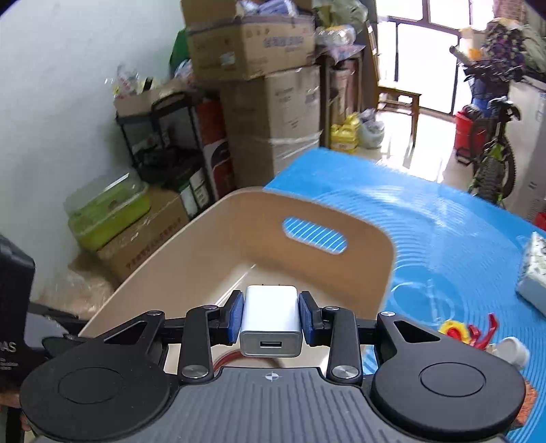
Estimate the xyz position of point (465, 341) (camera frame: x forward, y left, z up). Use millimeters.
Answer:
(214, -225, -117)

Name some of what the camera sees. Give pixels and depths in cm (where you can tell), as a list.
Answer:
- patterned white box (534, 272)
- white USB charger (271, 315): 11.7 cm
- bin (238, 234): 32.5 cm
- small white cap (512, 351)

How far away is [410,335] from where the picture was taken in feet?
0.248

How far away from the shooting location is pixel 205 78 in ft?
2.482

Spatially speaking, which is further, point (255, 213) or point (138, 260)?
point (138, 260)

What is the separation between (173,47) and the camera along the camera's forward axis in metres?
0.959

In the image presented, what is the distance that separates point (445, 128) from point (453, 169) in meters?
0.921

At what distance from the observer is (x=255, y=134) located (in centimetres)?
91.8

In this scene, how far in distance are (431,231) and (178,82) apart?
963 millimetres

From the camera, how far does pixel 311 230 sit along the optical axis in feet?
1.345

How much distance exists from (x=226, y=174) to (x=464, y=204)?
0.983 meters

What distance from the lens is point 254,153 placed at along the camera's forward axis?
99.1 centimetres

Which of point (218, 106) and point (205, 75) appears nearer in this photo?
point (205, 75)

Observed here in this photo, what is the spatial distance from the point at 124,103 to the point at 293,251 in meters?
0.926

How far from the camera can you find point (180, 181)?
3.218 ft

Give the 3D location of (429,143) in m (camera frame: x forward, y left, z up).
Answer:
(1.668, -1.283, 0.782)

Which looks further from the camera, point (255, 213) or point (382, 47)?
point (382, 47)

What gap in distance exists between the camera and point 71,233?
89.2 centimetres
